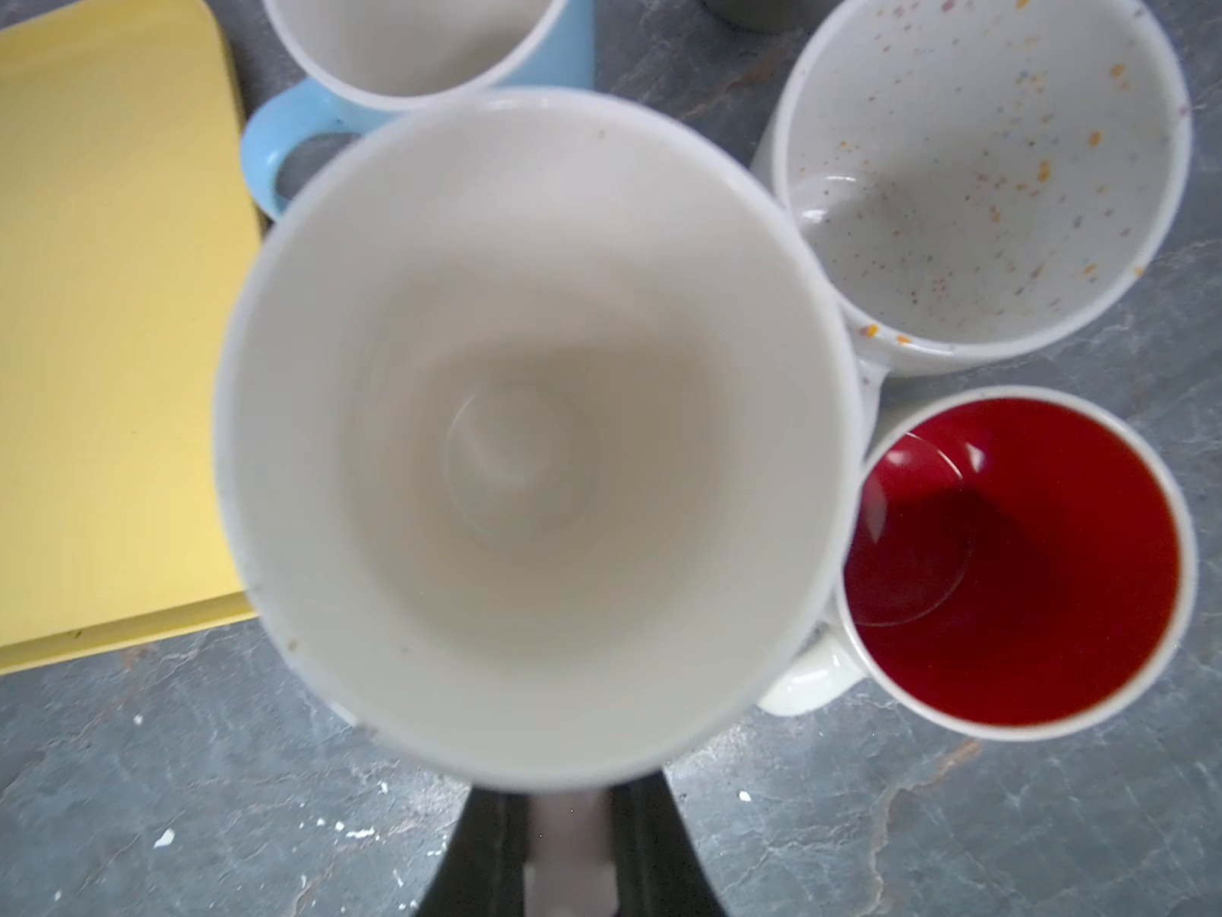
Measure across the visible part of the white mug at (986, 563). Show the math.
Real size ≈ 8.2 cm
Opposite edges: (968, 734), (1006, 386)
Size in pixels = √((1006 - 968)² + (734 - 386)²) = 350 px
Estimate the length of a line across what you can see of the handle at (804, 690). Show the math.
Real size ≈ 3.1 cm
Opposite edges: (778, 715), (851, 648)
Size in pixels = √((851 - 778)² + (715 - 648)²) = 99 px
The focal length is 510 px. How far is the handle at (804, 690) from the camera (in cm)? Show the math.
Depth = focal length × real size / size in pixels = 510 × 3.1 / 99 = 16.0 cm
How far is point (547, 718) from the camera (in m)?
0.073
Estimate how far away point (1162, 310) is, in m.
0.197
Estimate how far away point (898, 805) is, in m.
0.208
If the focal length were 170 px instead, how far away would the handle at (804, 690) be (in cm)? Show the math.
Depth = focal length × real size / size in pixels = 170 × 3.1 / 99 = 5.3 cm
